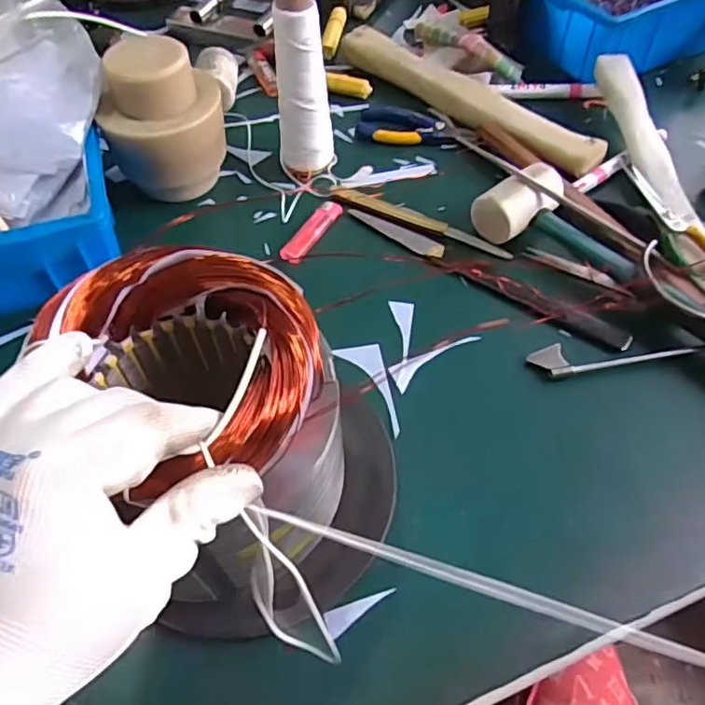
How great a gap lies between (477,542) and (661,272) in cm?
27.8

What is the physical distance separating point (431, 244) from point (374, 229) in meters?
0.057

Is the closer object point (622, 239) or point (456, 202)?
point (622, 239)

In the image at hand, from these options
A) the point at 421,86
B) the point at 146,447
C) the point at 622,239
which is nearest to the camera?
the point at 146,447

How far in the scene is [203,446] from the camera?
0.789 ft

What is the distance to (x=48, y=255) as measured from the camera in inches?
18.85

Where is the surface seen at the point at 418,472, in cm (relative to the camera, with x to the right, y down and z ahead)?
(4.5, 8.3, 41.8)

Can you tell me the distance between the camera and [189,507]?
0.225 meters

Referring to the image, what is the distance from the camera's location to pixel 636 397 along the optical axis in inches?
18.06

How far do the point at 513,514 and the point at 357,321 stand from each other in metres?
0.196

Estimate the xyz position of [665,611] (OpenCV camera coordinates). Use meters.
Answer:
(0.202, 0.167, 0.391)

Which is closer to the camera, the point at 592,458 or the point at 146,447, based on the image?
the point at 146,447

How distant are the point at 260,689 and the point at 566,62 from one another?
71.1cm

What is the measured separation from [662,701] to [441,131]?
1.007 meters

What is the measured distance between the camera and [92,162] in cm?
49.8

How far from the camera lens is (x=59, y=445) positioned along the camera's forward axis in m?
0.204

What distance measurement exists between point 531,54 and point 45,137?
0.565 metres

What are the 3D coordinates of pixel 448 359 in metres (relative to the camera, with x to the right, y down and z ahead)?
(0.075, 0.006, 0.477)

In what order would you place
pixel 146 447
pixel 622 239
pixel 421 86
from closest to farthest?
pixel 146 447 < pixel 622 239 < pixel 421 86

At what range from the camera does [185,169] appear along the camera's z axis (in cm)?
57.4

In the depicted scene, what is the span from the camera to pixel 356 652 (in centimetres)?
35.4

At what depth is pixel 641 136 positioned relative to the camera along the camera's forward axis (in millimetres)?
600

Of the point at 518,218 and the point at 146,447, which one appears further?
the point at 518,218
